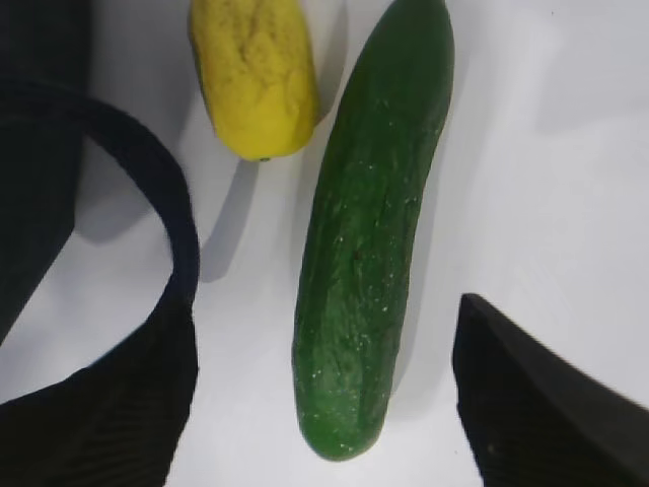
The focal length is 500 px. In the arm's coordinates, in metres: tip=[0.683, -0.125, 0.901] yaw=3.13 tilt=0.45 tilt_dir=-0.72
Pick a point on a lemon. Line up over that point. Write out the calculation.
Lemon: at (255, 76)
Going straight down, the gripper lands at: (375, 273)
Error right in the image ≈ -0.046 m
Error up in the image ≈ 0.069 m
Image right, in the arm's axes = (cos(yaw), sin(yaw)) = (cos(3.13), sin(3.13)) = (-1.000, 0.012)
Image up, in the arm's axes = (-sin(yaw), cos(yaw)) = (-0.012, -1.000)
Move = error right × image right + error up × image up = -0.046 × (-1.000, 0.012) + 0.069 × (-0.012, -1.000) = (0.045, -0.070) m
New position = tip + move = (0.683, -0.125) + (0.045, -0.070) = (0.728, -0.195) m
Length of the move = √(0.045² + (-0.070)²) = 0.083 m
Lined up before the move (within 0.02 m)? 0.083 ≥ 0.02, so no
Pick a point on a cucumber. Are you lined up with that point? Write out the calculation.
Cucumber: at (370, 234)
Going straight down, the gripper lands at: (375, 273)
Error right in the image ≈ -0.002 m
Error up in the image ≈ 0.014 m
Image right, in the arm's axes = (cos(yaw), sin(yaw)) = (cos(3.13), sin(3.13)) = (-1.000, 0.012)
Image up, in the arm's axes = (-sin(yaw), cos(yaw)) = (-0.012, -1.000)
Move = error right × image right + error up × image up = -0.002 × (-1.000, 0.012) + 0.014 × (-0.012, -1.000) = (0.002, -0.014) m
New position = tip + move = (0.683, -0.125) + (0.002, -0.014) = (0.685, -0.139) m
Length of the move = √(0.002² + (-0.014)²) = 0.014 m
Lined up (within 0.02 m)? 0.014 < 0.02, so yes
